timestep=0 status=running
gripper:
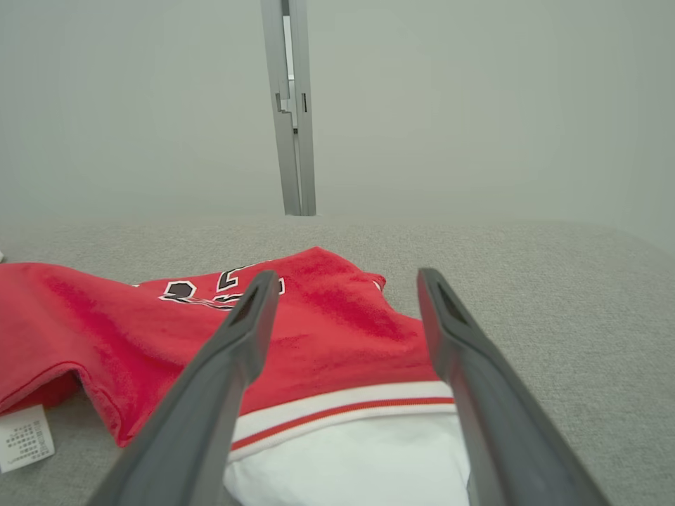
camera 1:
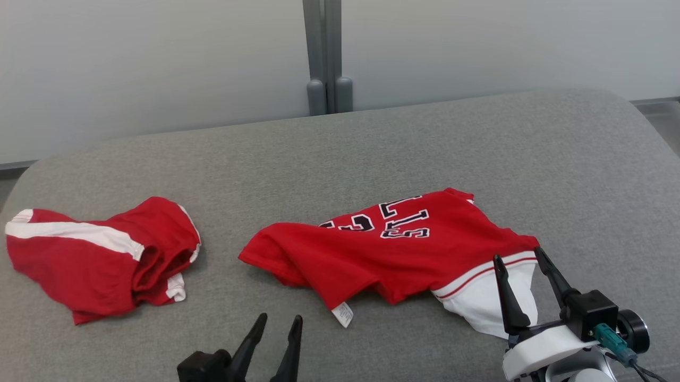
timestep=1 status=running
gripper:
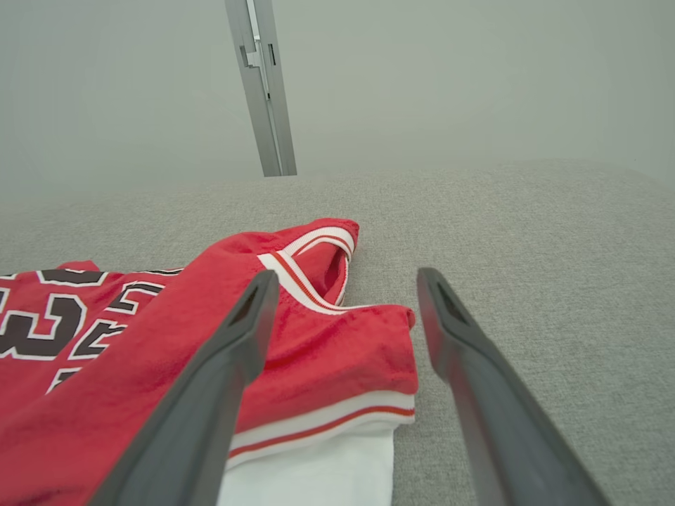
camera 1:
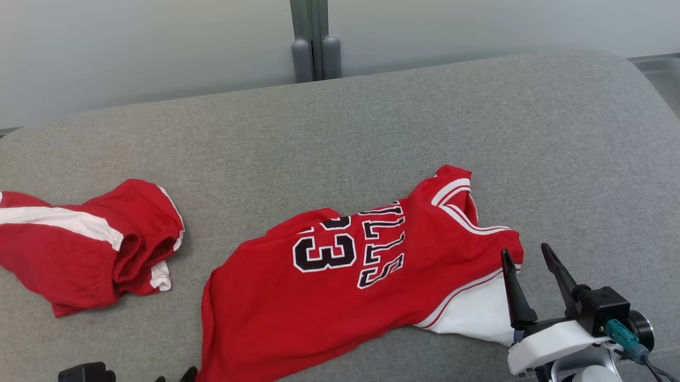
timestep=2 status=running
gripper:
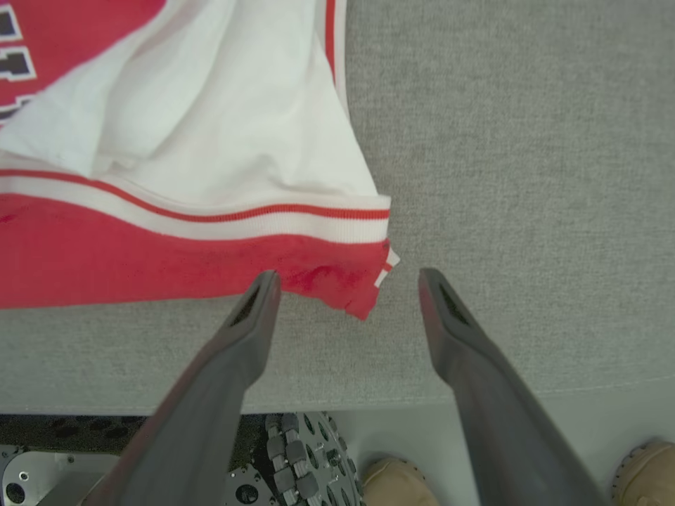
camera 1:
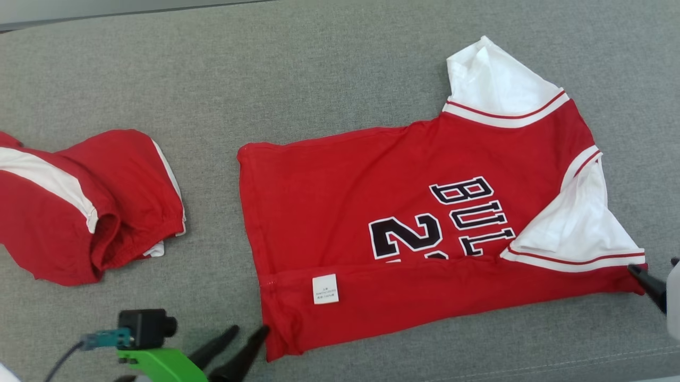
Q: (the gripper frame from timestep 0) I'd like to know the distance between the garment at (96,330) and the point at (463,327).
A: 0.245 m.
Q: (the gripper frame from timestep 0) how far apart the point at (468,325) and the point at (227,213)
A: 0.815 m.
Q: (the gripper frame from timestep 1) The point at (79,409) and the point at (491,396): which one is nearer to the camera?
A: The point at (491,396).
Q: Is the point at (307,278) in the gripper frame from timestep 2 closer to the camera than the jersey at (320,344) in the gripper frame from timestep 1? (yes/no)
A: Yes.
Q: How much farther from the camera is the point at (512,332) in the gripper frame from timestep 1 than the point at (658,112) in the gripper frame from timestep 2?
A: 0.061 m.
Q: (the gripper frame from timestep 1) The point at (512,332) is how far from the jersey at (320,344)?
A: 0.129 m.
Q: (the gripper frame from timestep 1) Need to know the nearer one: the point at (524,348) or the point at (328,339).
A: The point at (328,339).
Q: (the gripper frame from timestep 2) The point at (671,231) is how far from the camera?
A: 0.168 m.
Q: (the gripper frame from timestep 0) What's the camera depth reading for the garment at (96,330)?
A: 0.231 m.
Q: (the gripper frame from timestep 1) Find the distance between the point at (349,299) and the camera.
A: 0.248 m.
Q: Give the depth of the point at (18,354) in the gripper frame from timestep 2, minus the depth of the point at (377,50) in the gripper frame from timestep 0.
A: -0.490 m.
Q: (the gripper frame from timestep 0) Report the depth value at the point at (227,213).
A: 0.836 m.
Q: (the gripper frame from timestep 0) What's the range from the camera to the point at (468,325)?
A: 0.087 m.
